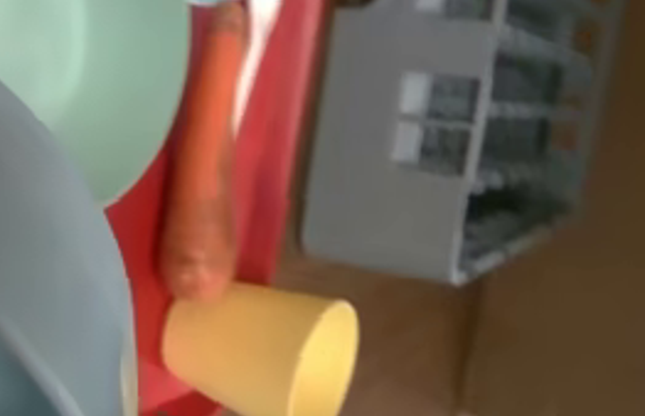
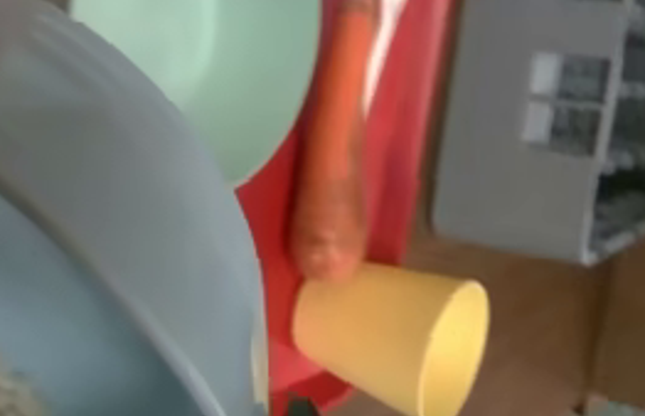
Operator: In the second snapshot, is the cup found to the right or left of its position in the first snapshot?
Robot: right
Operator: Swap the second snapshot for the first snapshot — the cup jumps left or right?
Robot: left
